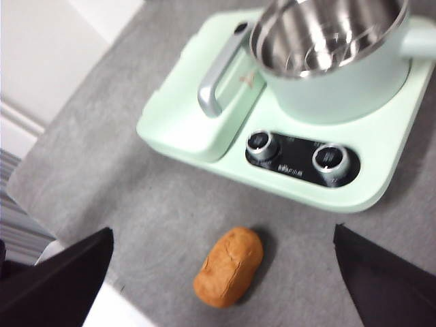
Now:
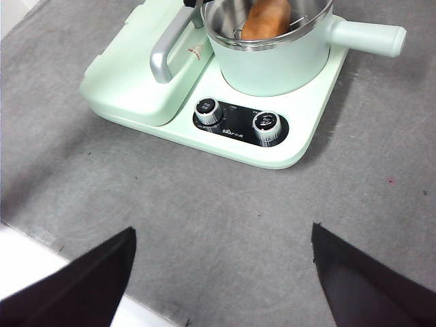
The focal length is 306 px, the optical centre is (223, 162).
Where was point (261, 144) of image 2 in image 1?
[325, 183]
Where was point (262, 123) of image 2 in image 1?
[325, 160]
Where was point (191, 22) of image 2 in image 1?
[241, 48]
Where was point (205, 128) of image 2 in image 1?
[259, 164]
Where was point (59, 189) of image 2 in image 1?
[123, 225]
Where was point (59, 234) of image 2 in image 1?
[121, 272]
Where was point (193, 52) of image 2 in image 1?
[245, 80]
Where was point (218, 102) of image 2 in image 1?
[272, 135]
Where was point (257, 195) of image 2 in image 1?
[324, 242]
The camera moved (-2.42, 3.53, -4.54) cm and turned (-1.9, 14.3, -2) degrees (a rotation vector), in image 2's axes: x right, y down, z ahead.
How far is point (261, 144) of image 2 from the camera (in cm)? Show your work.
In image 1: (325, 183)
Lens distortion: small
Without the rotation = (325, 183) rotated by (1.9, -14.3, 2) degrees = (244, 174)
Parallax in y = 174 - 144 = 30 px
Pixels from centre = 174 - 162 = 12 px
Depth = (focal length × move down - pixels from centre × move ahead) / parallax = (306 × 3.53 - 12 × (-4.54)) / 30 = (1080.18 - (-54.48)) / 30 = 1134.66 / 30 = 37.8 cm
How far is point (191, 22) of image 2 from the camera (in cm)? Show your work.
In image 1: (241, 48)
Lens distortion: small
Without the rotation = (241, 48) rotated by (1.9, -14.3, 2) degrees = (168, 34)
Parallax in x = 168 - 191 = -23 px
Pixels from centre = 168 - 223 = -55 px
Depth = (focal length × move right - pixels from centre × move ahead) / parallax = (306 × (-2.42) - (-55) × (-4.54)) / (-23) = (-740.52 - 249.7) / (-23) = -990.22 / (-23) = 43.1 cm
